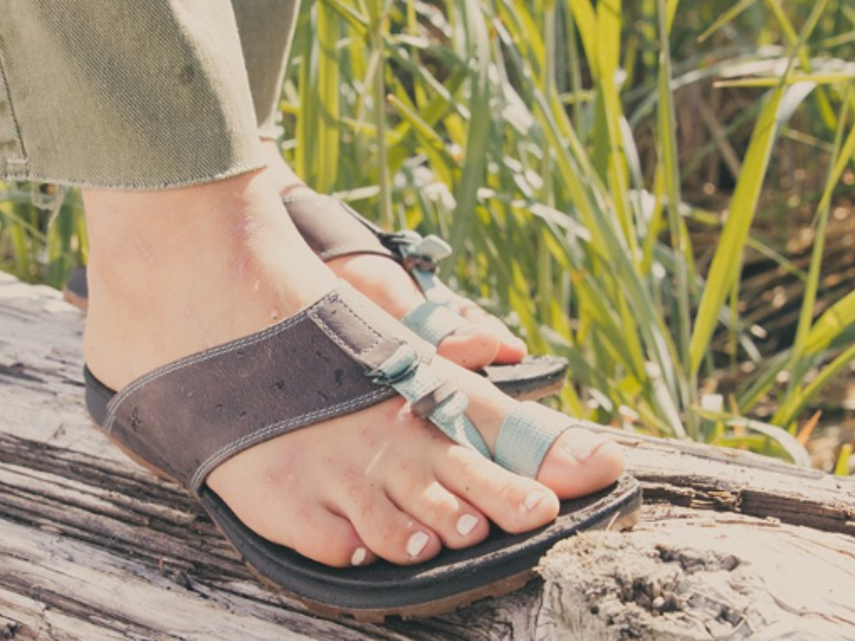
Q: Depth to the toe-loop sandal at pixel (x=321, y=391), please. Answer in mm.
A: about 689 mm
Q: How far is the teal toe loop at pixel (x=432, y=396) from me, looking through this camera? Answer in mm.
A: about 688 mm
Q: What distance is there between the toe-loop sandal at pixel (x=321, y=391) and the sandal sole at pixel (x=415, y=608)? Answer in mm.
A: about 93 mm
Q: Compute the depth of the brown leather sandal strap at pixel (x=261, y=386) in camera coordinates. Answer in mm.
A: about 692 mm
